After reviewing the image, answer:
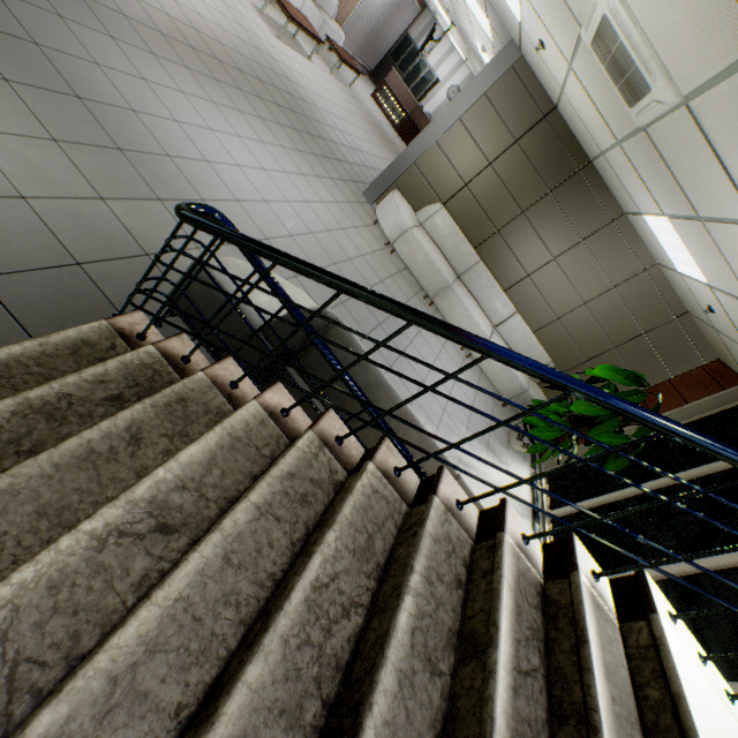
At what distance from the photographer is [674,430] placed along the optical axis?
52.2 inches

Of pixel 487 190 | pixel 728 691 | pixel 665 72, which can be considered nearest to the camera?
pixel 728 691

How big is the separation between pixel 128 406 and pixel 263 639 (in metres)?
1.27

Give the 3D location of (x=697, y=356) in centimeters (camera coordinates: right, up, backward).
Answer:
(571, 21, -642)

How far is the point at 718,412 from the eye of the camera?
18.4ft

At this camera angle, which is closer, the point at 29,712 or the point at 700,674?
the point at 29,712

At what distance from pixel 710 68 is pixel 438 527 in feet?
9.53

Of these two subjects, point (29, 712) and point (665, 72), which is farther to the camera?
point (665, 72)

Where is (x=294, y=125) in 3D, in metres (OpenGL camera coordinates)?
(-1.30, 4.27, -6.46)

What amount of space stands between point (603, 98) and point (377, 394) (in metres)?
4.08

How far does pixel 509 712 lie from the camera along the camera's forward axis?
3.66 feet

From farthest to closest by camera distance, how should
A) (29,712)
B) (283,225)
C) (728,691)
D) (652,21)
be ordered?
(283,225) > (652,21) > (728,691) > (29,712)

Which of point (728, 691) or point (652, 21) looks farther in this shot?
point (652, 21)

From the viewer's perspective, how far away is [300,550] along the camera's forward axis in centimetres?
147

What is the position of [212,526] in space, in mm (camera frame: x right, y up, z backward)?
(-551, -555, -1302)

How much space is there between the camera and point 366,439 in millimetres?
2381

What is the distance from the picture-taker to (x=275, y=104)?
626cm

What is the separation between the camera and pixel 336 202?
609 centimetres

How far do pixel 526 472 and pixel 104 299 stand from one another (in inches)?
250

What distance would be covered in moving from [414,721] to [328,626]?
1.14ft

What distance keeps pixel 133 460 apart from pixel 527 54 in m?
7.17

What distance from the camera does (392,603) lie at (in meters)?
1.32

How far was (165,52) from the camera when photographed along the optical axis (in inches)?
174
